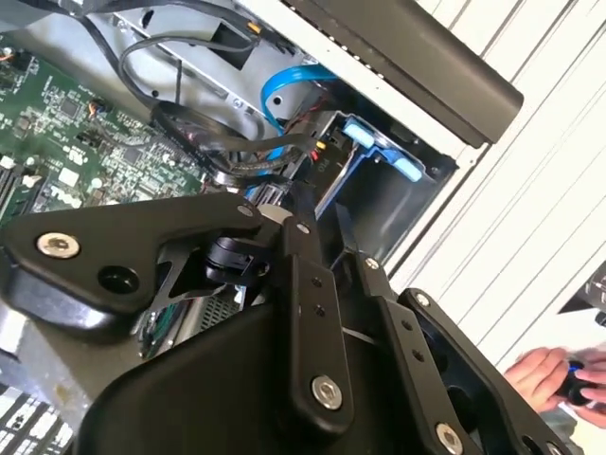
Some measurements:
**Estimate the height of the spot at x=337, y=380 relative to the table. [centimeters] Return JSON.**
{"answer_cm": 29}

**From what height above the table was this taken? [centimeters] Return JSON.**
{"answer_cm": 35}

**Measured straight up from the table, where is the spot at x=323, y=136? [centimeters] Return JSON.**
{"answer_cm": 14}

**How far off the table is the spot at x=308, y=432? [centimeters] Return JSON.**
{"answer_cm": 30}

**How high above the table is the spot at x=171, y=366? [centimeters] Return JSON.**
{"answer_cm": 29}

